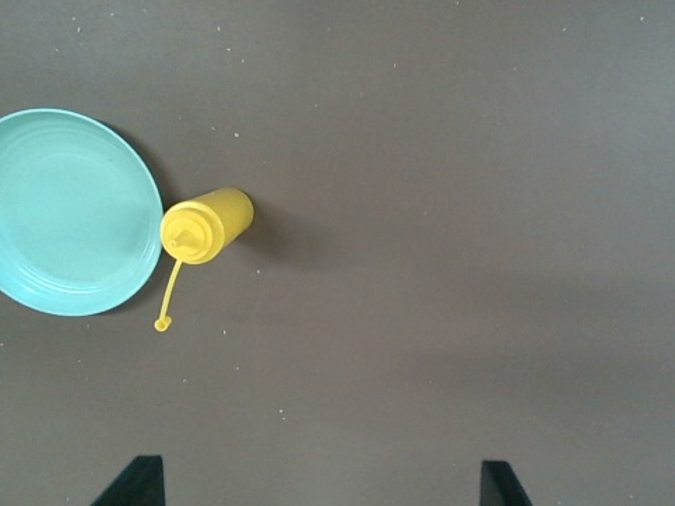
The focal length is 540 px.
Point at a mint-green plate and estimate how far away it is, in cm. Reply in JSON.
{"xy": [56, 201], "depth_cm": 52.6}
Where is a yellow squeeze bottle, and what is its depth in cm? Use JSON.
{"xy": [201, 224], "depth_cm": 38.7}
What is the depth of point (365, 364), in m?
0.577
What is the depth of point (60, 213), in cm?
52.9
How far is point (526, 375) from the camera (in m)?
0.583
